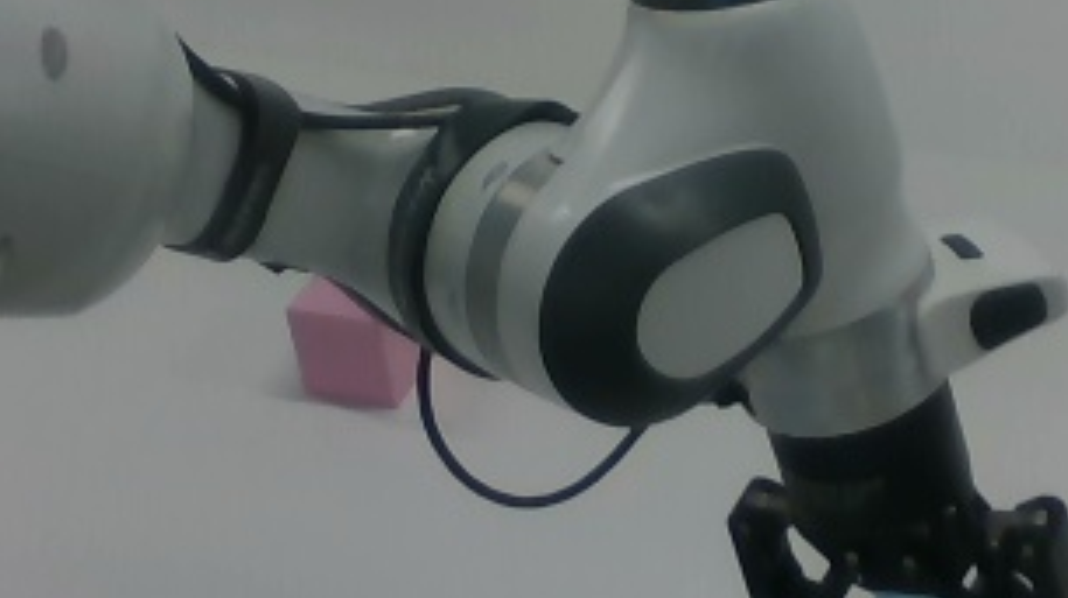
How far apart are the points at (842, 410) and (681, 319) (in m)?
0.11
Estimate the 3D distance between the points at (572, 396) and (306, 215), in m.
0.12
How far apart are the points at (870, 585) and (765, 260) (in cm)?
21.9
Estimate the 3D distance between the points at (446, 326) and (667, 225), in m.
0.10
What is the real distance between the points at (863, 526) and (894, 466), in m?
0.03
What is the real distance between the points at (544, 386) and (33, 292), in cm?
19.8
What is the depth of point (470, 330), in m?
0.73
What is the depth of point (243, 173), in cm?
72.8
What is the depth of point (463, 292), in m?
0.73
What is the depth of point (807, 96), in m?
0.73
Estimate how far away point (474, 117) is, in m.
0.77
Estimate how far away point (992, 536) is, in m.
0.83
